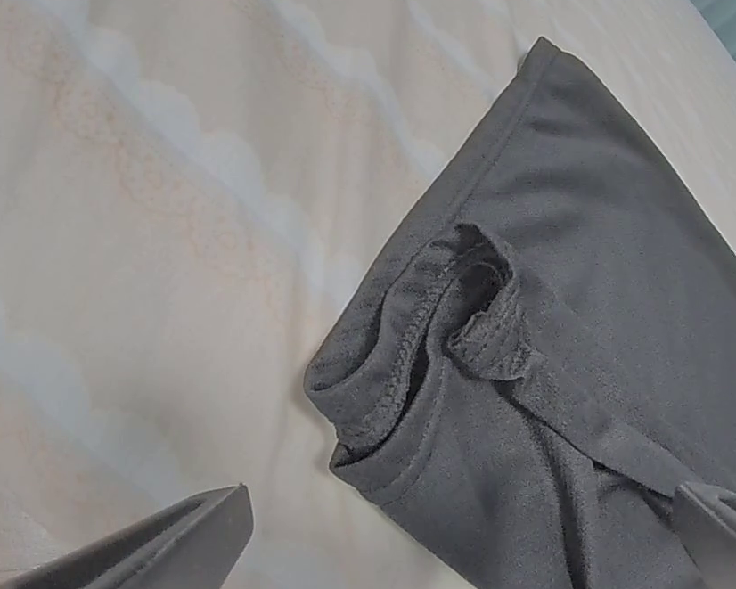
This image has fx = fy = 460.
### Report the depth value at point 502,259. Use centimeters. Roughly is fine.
16 centimeters.

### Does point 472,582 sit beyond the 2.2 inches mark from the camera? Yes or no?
Yes.

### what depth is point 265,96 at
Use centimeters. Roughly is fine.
15 centimeters.

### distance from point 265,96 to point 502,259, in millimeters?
101 millimeters.

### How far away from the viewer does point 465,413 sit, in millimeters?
145 millimeters.

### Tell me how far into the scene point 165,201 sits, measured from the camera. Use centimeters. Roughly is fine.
12 centimeters.

